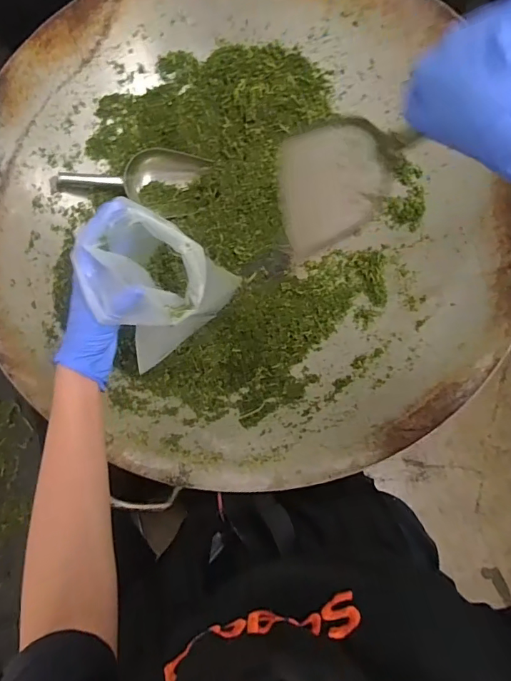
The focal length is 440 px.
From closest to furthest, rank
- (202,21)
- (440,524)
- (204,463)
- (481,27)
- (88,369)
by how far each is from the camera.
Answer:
(481,27) < (88,369) < (204,463) < (202,21) < (440,524)

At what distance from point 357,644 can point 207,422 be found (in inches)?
16.11

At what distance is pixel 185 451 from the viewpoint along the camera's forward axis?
1.911ft

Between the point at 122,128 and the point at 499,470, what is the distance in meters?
1.46

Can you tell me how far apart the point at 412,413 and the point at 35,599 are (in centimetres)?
44.3

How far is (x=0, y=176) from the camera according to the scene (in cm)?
61.7

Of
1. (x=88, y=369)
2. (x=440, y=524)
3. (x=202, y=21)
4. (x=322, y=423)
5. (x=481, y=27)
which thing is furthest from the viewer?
(x=440, y=524)

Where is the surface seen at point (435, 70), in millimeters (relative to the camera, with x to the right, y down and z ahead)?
(116, -178, 274)

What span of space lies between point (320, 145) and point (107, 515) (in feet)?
1.31

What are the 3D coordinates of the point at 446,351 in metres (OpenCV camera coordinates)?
(0.249, 0.005, 0.617)

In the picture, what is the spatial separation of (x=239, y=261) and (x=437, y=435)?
1.00m

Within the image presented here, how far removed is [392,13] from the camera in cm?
65.0

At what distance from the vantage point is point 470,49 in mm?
252

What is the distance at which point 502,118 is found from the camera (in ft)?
0.81

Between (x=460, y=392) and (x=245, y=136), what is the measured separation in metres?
0.56

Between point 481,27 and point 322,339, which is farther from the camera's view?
point 322,339

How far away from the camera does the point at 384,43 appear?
2.233ft

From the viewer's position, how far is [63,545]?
36.0cm

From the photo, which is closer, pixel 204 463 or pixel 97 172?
pixel 204 463

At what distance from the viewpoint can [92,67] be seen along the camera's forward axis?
0.68 metres

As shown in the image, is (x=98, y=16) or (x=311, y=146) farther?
(x=98, y=16)

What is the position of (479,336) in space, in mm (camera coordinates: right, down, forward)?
(282, -13, 593)

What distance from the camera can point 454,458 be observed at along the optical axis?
4.860 ft
